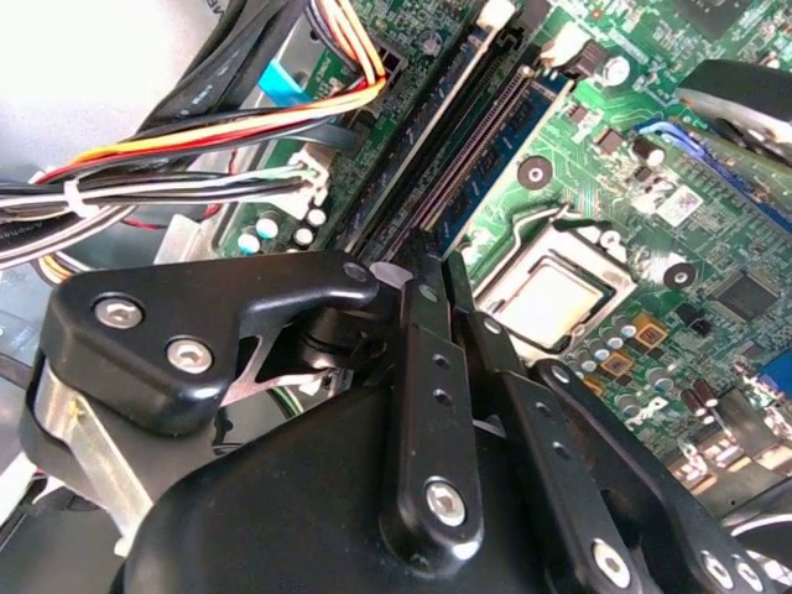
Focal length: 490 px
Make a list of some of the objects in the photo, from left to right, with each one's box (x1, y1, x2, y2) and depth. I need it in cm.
- multicolored wire bundle: [0, 0, 386, 280], 11.6 cm
- white cable tie: [63, 179, 100, 219], 11.5 cm
- green computer motherboard: [313, 0, 792, 459], 19.7 cm
- blue RAM stick: [434, 73, 573, 255], 15.3 cm

